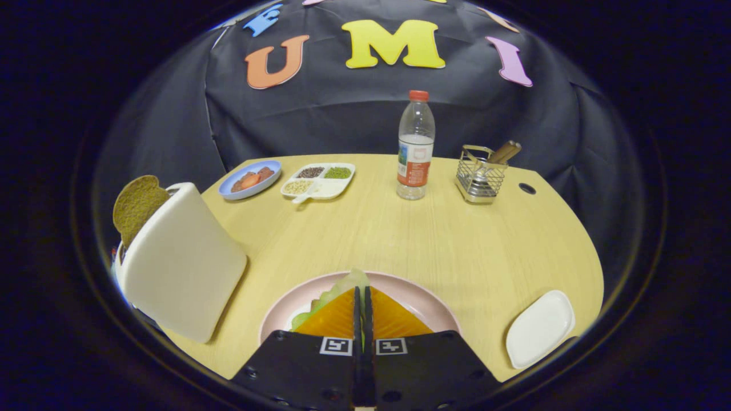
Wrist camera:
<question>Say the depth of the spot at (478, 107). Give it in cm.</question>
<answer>49 cm</answer>
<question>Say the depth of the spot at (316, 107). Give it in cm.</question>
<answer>57 cm</answer>
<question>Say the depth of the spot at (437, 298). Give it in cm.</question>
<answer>16 cm</answer>
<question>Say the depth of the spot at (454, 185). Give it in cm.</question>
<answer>40 cm</answer>
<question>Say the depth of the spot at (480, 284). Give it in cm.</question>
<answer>20 cm</answer>
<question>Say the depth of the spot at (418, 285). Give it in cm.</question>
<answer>17 cm</answer>
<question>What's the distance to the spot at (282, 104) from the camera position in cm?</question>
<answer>55 cm</answer>
